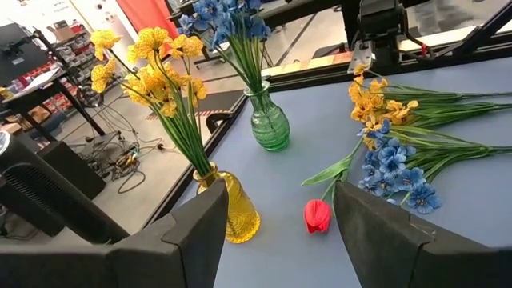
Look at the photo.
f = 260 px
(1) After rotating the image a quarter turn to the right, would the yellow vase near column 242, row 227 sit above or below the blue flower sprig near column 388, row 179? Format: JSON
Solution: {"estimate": "above"}
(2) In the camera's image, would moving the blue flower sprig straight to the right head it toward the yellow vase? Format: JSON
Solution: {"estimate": "no"}
